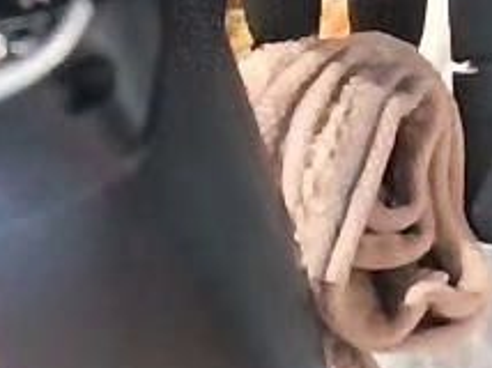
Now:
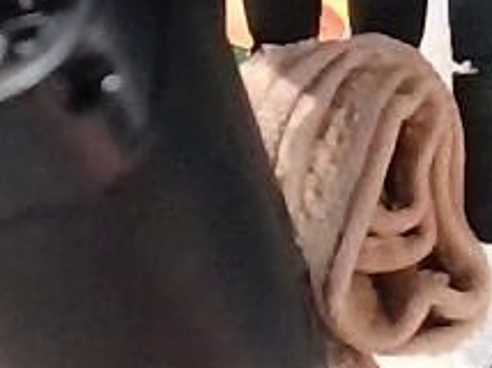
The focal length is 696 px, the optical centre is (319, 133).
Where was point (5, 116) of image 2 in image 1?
on the gripper
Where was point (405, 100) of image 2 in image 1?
moved
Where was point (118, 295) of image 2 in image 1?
on the gripper
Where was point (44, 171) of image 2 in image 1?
on the gripper
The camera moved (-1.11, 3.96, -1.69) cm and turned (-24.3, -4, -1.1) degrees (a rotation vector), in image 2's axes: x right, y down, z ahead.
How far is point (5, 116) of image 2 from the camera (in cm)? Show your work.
Match in image 1: it moves with the camera, so can't triangulate
Depth ~ 5.4 cm
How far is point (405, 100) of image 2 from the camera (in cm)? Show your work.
Match in image 1: it moved, so can't triangulate
Depth ~ 9.7 cm
